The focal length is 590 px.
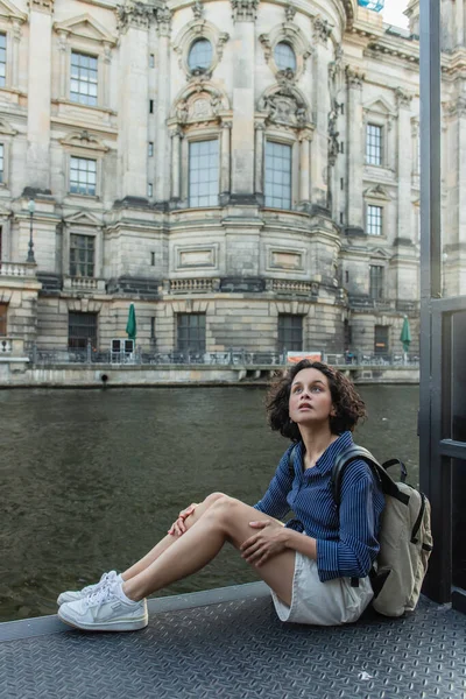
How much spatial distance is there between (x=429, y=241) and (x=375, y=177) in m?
40.1

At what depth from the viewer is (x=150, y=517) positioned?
6.33m

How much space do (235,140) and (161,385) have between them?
545 inches

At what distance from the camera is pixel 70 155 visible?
103 ft

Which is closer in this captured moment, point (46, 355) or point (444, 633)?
point (444, 633)

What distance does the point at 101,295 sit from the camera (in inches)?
1218

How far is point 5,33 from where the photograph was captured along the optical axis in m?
29.8

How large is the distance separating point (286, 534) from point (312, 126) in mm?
32639

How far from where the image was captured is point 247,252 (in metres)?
30.3

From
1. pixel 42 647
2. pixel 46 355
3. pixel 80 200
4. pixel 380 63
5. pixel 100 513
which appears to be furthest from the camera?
pixel 380 63

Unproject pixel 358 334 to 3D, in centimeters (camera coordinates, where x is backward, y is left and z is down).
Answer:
(-3850, -812, -94)

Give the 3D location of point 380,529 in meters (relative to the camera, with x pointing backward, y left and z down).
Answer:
(-2.77, -0.69, 0.84)

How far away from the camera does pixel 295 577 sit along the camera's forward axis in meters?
2.70

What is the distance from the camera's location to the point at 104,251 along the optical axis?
1266 inches

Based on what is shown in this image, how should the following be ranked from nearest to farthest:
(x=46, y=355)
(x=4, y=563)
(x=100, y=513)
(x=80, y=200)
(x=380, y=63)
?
(x=4, y=563) → (x=100, y=513) → (x=46, y=355) → (x=80, y=200) → (x=380, y=63)

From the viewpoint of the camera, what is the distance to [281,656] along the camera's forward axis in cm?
257

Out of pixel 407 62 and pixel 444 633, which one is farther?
pixel 407 62

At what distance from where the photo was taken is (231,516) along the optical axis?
276cm

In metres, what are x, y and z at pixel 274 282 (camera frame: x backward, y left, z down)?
(-30.83, -2.15, -3.48)

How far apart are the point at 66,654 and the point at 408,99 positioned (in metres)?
44.7

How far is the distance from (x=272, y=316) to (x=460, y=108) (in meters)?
26.4

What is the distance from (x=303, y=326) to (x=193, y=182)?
387 inches

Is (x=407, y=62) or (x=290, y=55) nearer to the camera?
(x=290, y=55)
